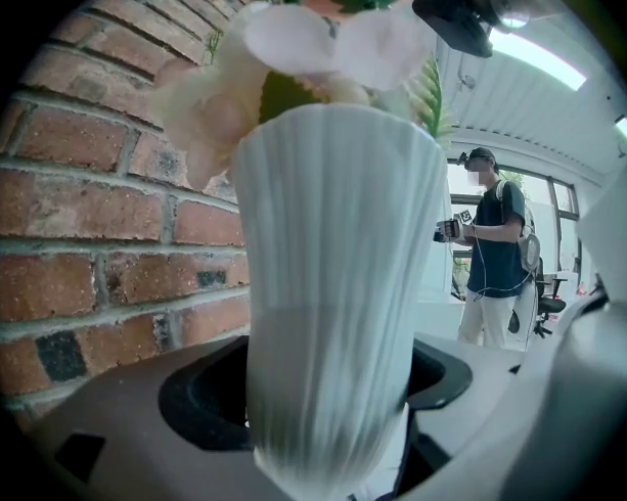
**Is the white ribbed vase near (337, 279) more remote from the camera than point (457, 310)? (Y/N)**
N

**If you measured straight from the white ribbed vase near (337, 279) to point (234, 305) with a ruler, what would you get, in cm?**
Around 20.0 cm, point to point.

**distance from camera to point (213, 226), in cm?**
Its depth is about 17.1 cm.

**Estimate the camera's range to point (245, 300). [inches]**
It's roughly 8.5 in from the lens.

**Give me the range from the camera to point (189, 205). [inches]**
I'd say 5.6 in.

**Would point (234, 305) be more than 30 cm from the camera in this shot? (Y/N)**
N

